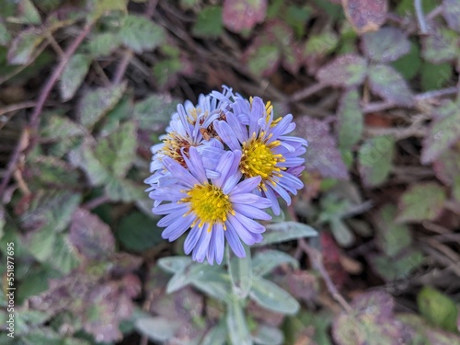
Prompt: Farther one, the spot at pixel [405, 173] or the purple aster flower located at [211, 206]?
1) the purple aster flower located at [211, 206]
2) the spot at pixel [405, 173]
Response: 2) the spot at pixel [405, 173]

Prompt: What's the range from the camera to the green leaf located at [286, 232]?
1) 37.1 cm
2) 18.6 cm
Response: 2) 18.6 cm

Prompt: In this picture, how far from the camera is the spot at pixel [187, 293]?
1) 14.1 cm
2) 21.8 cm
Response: 2) 21.8 cm

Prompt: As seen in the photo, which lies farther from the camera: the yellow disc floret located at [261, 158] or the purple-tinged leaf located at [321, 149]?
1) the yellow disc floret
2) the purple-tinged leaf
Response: 2) the purple-tinged leaf

